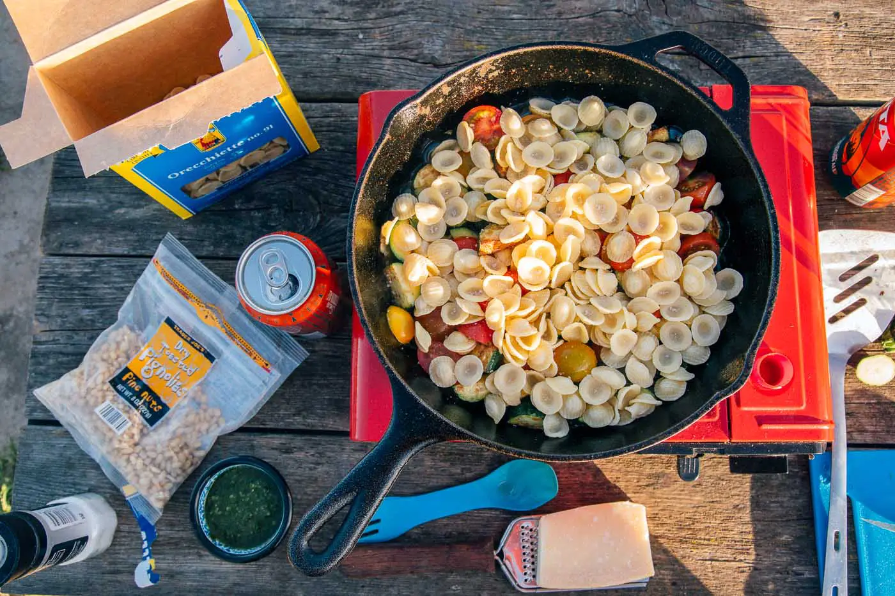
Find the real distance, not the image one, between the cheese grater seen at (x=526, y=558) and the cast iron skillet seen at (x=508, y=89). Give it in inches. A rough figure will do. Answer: Roughly 14 inches
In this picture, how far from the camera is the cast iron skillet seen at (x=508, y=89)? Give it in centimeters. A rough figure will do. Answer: Roughly 54 centimeters
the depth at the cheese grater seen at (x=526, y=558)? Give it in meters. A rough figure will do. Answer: Roughly 0.59 meters
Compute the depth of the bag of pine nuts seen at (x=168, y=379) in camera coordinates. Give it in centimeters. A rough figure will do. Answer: Roughly 61 centimeters
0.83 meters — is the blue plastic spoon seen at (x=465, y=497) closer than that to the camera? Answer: Yes
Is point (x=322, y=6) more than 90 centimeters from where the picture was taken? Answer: No
